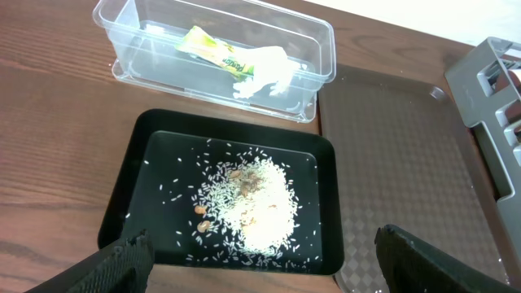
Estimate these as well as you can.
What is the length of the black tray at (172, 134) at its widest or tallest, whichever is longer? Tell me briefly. End to end, the black tray at (172, 134) spans about 0.279 m.
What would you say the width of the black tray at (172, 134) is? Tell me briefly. For the black tray at (172, 134), the width is 0.186 m.
